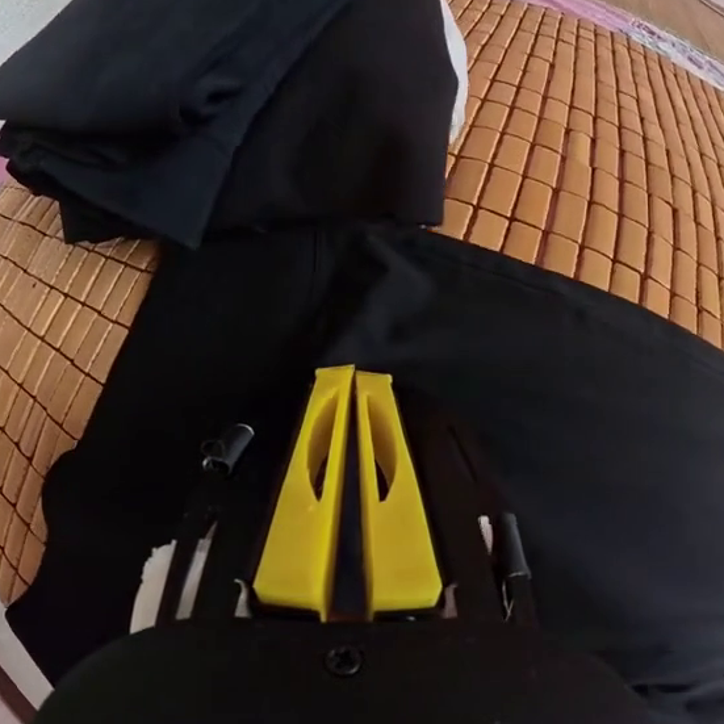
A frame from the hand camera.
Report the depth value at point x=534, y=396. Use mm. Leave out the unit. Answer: 185
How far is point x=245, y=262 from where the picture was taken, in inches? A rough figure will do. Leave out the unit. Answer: 9
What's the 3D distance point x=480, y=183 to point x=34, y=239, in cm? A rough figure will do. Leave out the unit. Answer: 40
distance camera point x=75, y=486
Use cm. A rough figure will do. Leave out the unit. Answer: 19
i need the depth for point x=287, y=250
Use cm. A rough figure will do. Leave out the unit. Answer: 22
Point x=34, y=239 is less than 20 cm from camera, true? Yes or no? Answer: no
